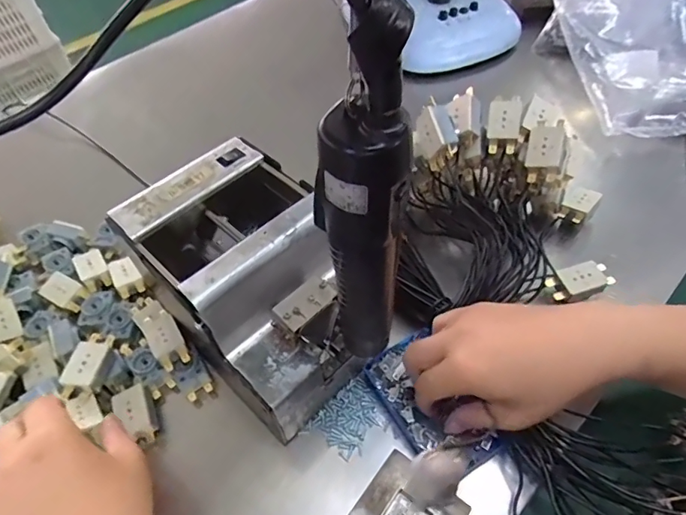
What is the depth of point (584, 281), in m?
0.41
